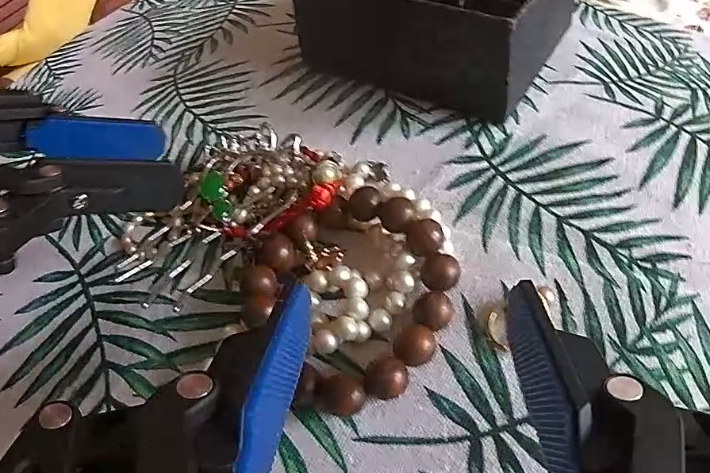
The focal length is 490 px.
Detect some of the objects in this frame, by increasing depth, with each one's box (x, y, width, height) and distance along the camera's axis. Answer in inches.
1. brown wooden bead bracelet: [240, 163, 220, 254]; 5.9 in
2. green pendant: [199, 171, 29, 34]; 7.5 in

